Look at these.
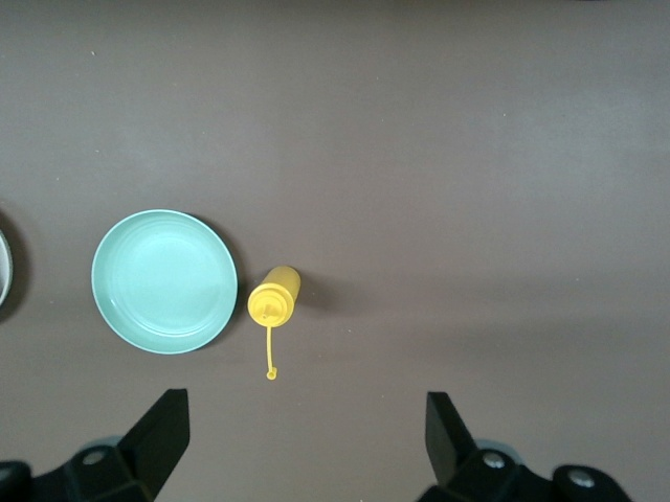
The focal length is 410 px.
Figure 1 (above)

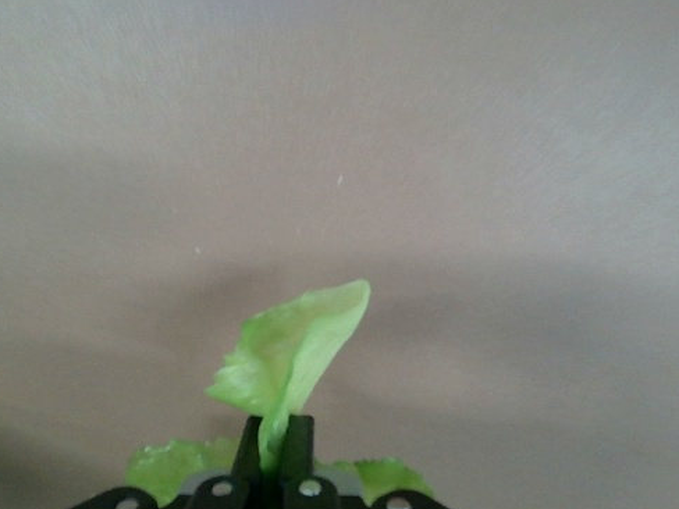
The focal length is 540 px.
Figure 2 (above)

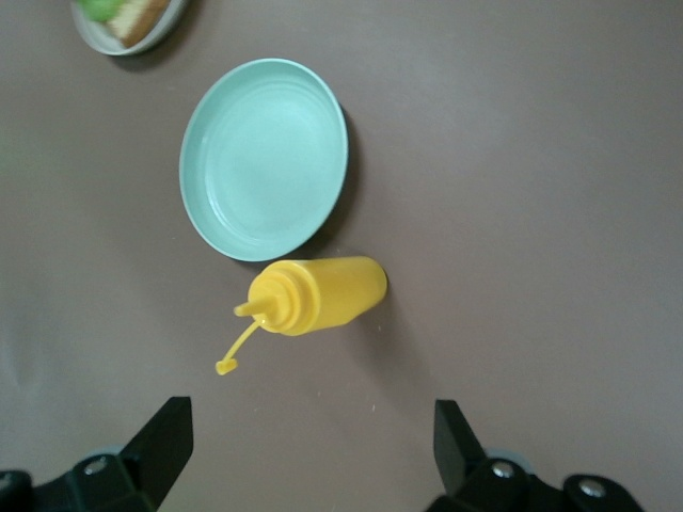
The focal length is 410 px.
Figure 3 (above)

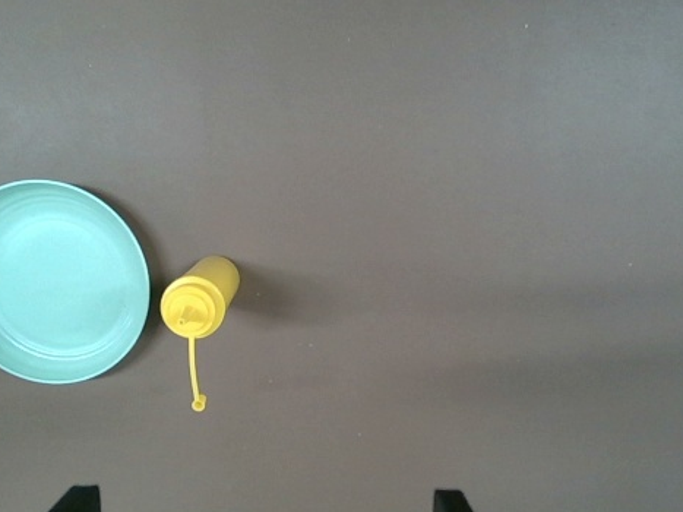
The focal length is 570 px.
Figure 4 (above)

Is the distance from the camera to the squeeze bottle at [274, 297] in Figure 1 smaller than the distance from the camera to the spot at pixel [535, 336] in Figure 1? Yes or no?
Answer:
Yes.
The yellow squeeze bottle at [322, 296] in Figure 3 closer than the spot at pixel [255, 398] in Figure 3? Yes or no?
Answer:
Yes.
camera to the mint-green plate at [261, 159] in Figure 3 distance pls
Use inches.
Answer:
16.7
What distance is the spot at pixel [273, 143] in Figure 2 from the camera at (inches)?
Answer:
7.5
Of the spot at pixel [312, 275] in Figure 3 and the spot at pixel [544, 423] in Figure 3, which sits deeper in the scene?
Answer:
spot at pixel [544, 423] in Figure 3
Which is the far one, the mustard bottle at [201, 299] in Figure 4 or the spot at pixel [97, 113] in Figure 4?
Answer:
spot at pixel [97, 113] in Figure 4
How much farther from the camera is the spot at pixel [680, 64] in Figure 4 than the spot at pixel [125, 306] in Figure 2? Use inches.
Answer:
13.4
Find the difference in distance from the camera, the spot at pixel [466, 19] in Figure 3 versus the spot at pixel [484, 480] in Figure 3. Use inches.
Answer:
9.6
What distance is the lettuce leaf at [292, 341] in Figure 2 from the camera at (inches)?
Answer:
6.2
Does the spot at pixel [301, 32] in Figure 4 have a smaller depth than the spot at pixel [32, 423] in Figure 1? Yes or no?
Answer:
Yes.
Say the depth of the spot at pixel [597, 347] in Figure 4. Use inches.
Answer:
22.6
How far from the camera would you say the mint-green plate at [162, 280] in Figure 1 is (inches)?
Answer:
22.1
